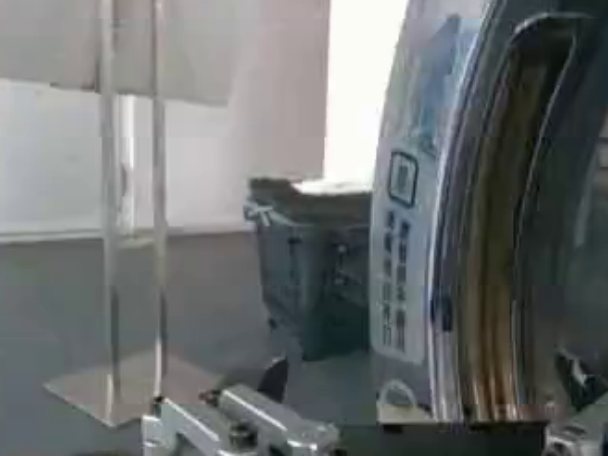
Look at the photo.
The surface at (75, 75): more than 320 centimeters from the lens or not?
Nope

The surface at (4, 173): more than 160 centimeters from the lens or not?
Yep

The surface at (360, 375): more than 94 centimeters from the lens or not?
Yep

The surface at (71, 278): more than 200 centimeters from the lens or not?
Yep

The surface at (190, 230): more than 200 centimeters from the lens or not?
Yep

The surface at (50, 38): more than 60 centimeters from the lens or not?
Yep

